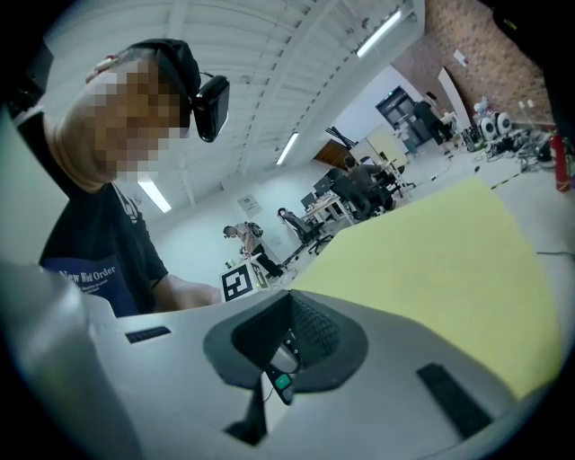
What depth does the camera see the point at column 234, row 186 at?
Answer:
roughly 363.1 cm
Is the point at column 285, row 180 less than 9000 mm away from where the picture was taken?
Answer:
yes
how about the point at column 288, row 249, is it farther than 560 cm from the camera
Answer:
no
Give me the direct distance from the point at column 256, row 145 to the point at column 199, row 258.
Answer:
roughly 309.3 cm
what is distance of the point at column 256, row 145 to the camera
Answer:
roughly 305.7 cm
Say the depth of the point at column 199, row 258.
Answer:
roughly 280.3 cm
